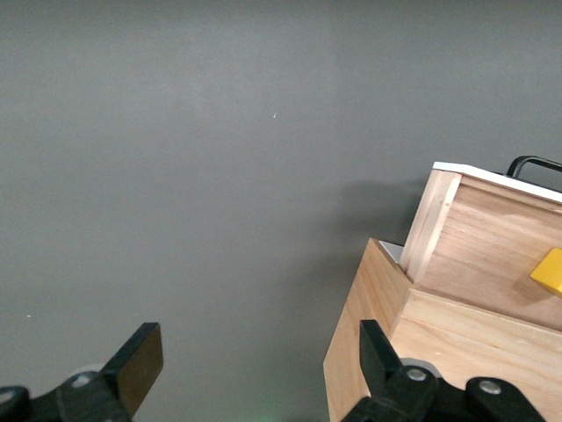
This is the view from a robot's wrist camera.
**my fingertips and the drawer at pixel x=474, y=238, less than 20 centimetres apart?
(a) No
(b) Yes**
a

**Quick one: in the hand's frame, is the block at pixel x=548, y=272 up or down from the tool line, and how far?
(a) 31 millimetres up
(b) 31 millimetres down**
b

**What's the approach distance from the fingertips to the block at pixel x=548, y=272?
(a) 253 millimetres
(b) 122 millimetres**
a

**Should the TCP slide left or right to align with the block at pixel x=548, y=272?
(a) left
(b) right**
b

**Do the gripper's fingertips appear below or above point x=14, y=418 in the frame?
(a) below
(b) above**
b

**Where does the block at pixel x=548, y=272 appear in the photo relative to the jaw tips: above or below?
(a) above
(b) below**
a

